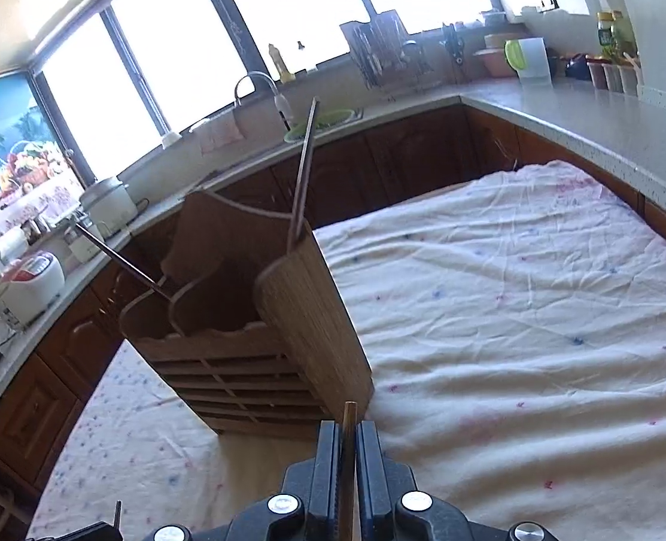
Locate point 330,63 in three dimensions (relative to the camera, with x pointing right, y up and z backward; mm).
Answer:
(-20, 1014, -1593)

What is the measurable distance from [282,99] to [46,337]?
4.431 feet

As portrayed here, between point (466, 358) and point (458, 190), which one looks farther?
point (458, 190)

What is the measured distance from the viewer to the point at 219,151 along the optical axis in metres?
1.808

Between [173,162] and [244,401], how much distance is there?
195.7cm

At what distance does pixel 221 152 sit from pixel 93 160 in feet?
3.461

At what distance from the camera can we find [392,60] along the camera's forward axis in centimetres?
136.5

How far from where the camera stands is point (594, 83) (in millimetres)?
718

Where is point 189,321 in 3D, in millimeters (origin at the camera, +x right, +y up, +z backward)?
(-89, -29, -216)

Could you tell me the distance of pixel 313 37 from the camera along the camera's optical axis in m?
1.636

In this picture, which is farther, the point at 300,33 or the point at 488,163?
the point at 300,33

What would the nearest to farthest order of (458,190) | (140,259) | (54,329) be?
1. (458,190)
2. (54,329)
3. (140,259)

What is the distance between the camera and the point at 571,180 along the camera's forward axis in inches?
16.88

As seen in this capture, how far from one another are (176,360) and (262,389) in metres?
0.067

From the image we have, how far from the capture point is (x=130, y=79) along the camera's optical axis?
1.775 m

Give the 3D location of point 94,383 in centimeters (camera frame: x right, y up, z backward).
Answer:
(-84.8, -35.6, -105.7)

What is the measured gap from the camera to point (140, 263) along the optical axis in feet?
4.874

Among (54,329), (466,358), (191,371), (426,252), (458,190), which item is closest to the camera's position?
(191,371)

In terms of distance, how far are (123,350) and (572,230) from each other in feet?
2.212

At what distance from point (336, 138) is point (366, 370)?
110.4 centimetres

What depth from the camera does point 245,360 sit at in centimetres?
21.2

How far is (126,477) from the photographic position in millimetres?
285

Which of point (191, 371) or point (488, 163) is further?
point (488, 163)
